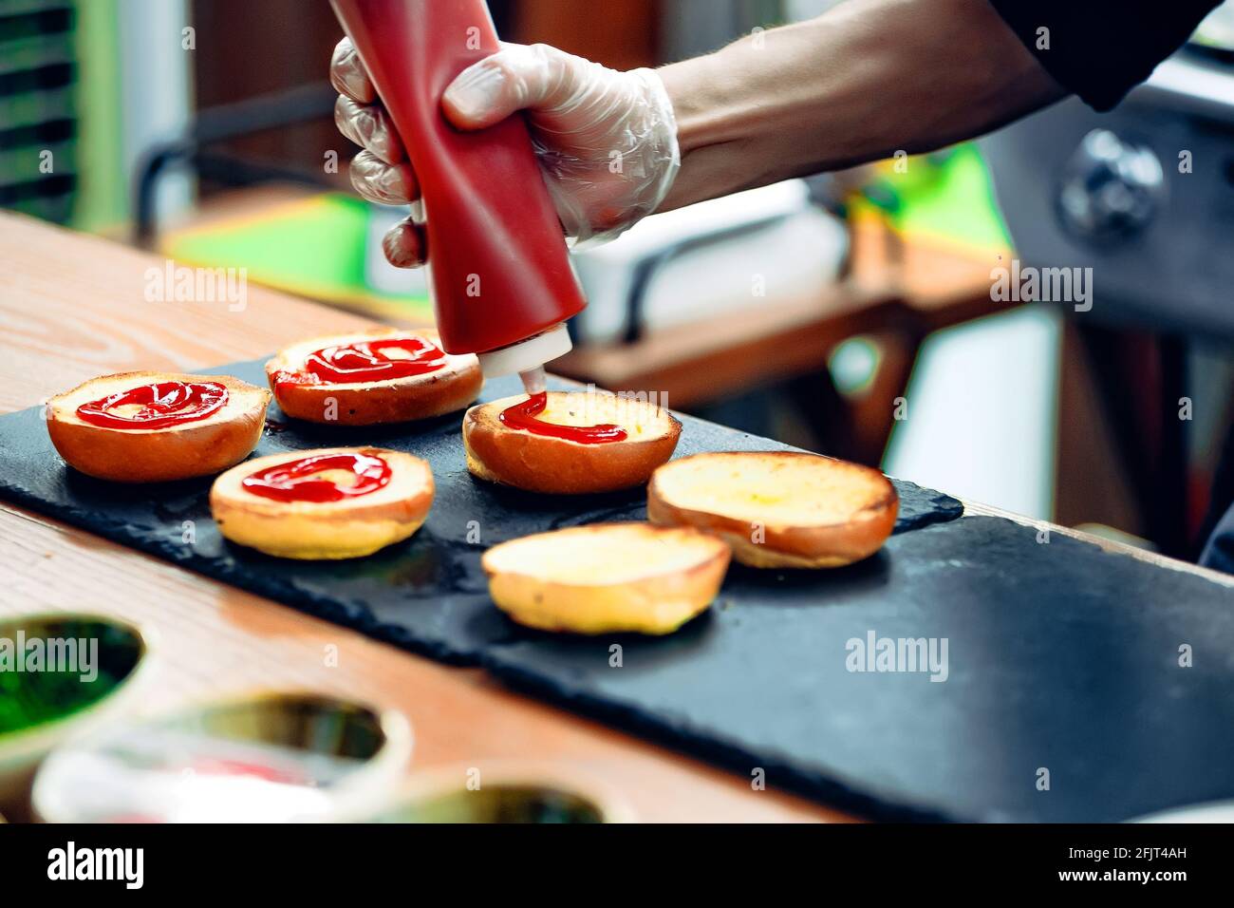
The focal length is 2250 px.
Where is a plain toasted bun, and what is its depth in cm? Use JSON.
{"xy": [777, 505], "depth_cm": 87.1}
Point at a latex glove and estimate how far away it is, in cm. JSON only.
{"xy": [566, 127], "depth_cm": 98.3}
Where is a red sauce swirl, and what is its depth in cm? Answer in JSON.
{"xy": [366, 362], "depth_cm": 100.4}
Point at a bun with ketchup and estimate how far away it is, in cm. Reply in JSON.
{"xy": [324, 501], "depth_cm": 86.1}
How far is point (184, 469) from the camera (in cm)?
91.6
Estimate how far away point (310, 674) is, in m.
0.782
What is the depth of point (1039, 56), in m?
1.053
